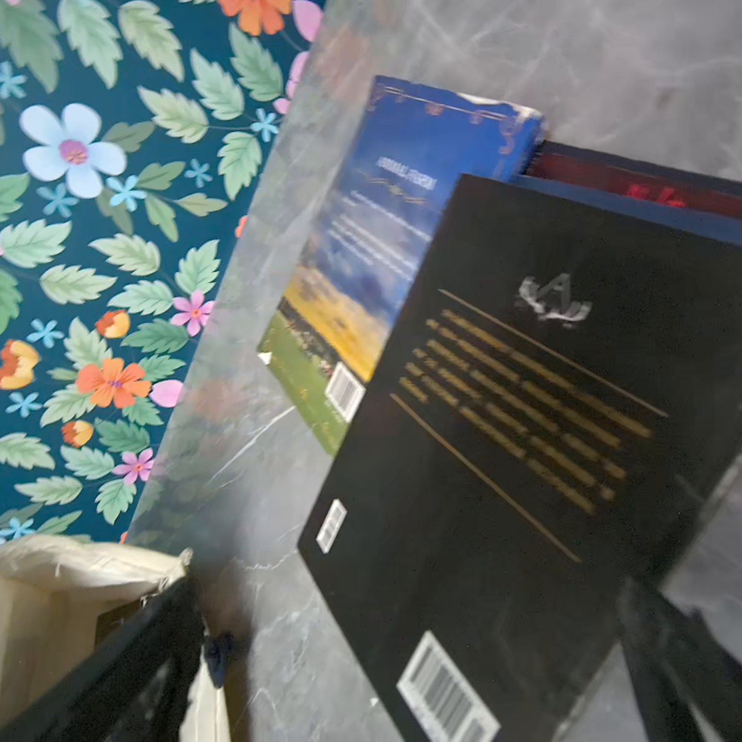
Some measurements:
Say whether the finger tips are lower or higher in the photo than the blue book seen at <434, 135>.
Lower.
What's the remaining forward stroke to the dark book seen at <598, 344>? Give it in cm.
7.4 cm.
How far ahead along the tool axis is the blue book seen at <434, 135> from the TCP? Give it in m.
0.210 m.
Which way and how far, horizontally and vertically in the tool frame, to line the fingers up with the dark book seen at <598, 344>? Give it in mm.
Right: 70 mm, up: 27 mm.
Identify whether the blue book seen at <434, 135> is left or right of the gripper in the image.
Right.
